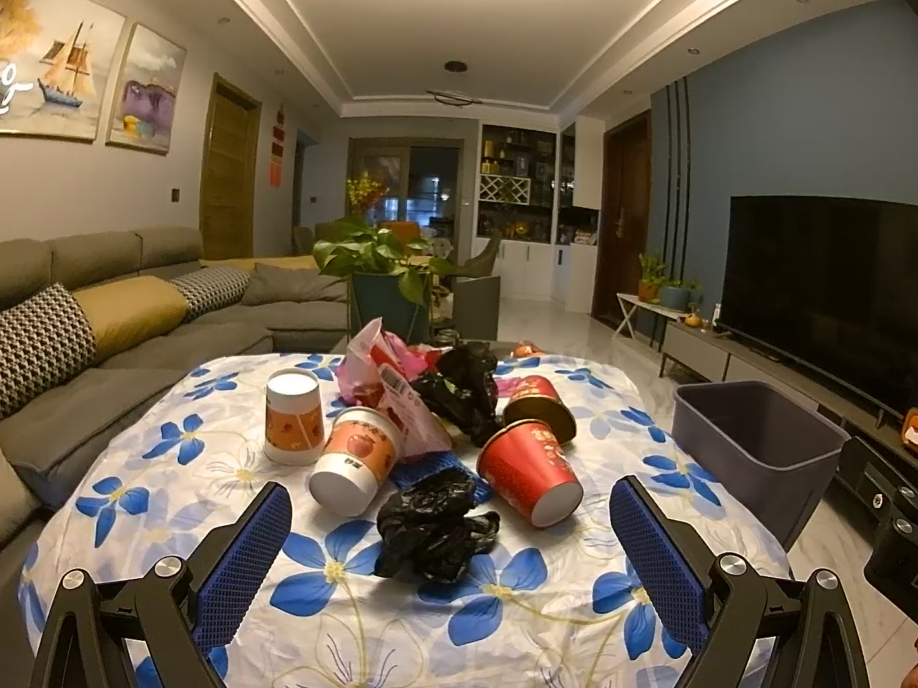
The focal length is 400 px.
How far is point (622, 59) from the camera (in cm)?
236.0
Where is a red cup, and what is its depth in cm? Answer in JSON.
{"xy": [522, 461], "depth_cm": 32.6}
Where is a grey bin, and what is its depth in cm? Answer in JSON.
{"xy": [770, 449], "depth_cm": 48.5}
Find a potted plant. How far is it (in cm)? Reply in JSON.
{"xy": [651, 280], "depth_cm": 264.9}
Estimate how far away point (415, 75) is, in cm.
339.3
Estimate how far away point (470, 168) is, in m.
4.70
